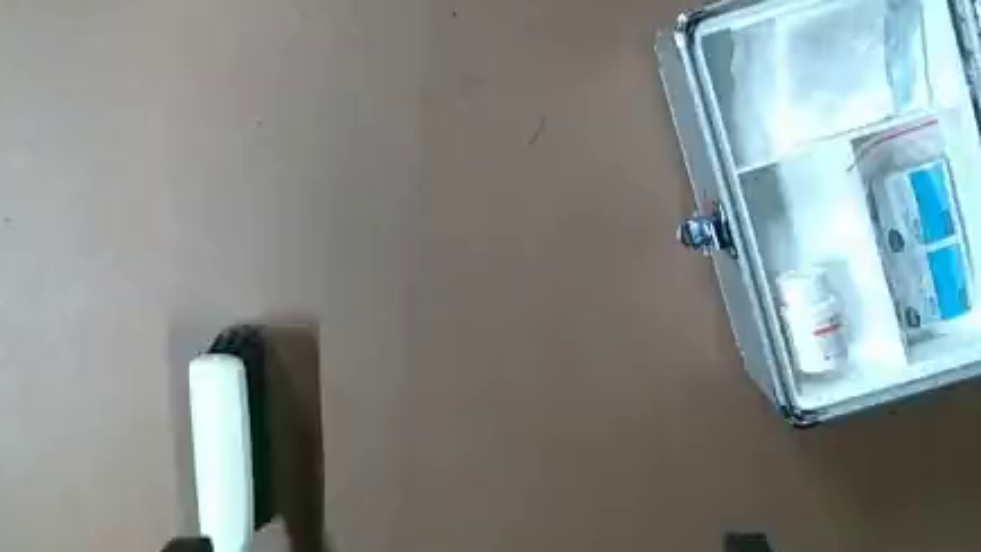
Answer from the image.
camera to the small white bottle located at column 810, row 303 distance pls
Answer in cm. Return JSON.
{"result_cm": 50.4}
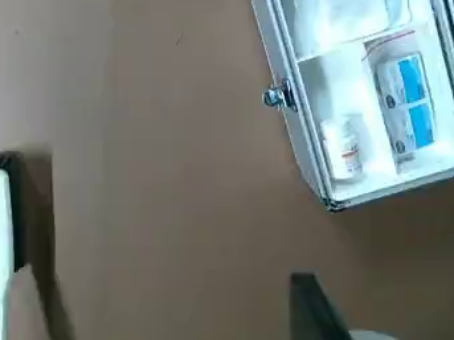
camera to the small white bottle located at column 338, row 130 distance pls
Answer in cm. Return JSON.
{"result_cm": 50.6}
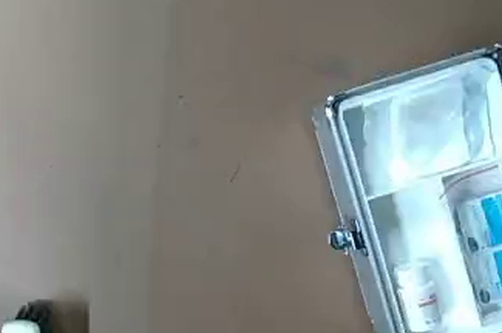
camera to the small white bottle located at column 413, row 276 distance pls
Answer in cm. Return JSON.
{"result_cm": 52.2}
